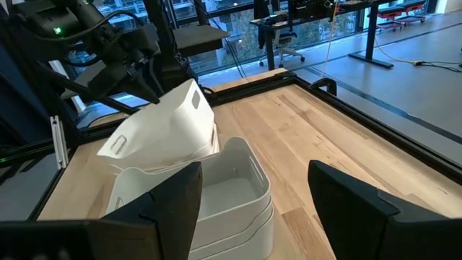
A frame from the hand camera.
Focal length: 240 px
To line the gripper up with the white basket @ (167, 136), it needs to move 115 mm left.
The distance from the camera to the white basket @ (167, 136) is 357 mm.
